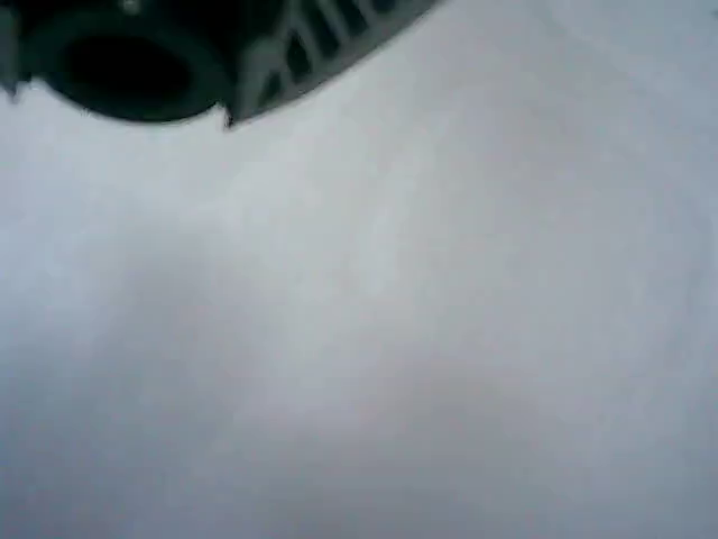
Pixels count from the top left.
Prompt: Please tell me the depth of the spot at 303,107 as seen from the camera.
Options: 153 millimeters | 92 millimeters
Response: 153 millimeters

